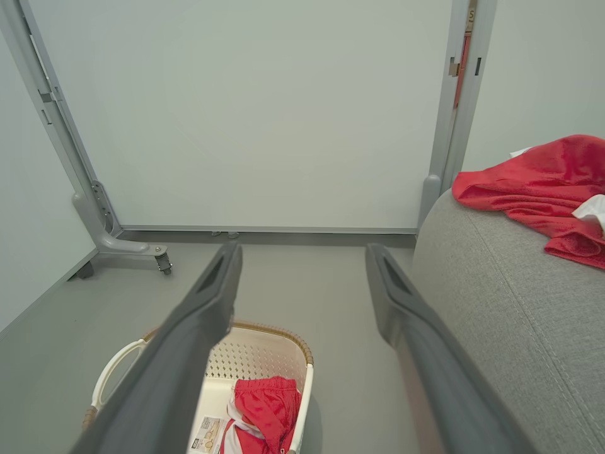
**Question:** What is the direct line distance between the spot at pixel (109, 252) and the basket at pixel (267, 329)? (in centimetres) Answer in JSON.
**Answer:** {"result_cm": 62.5}

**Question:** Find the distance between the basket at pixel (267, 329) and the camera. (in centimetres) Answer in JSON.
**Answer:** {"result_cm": 50.3}

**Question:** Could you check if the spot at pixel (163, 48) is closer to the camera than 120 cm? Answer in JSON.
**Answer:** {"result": true}

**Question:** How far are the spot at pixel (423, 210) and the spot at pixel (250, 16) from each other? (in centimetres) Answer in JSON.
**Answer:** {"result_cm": 61.8}

